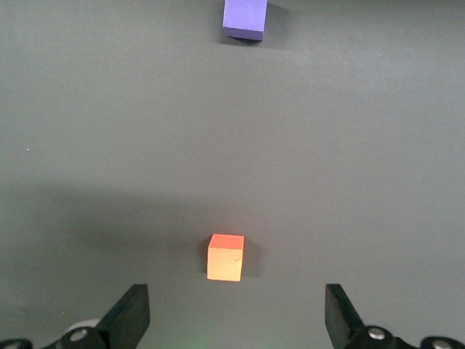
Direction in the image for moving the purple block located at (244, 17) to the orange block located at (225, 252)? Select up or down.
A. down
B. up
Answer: A.
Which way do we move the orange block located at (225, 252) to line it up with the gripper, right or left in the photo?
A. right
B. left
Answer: A.
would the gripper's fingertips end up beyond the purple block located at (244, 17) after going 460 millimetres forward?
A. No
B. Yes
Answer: B.
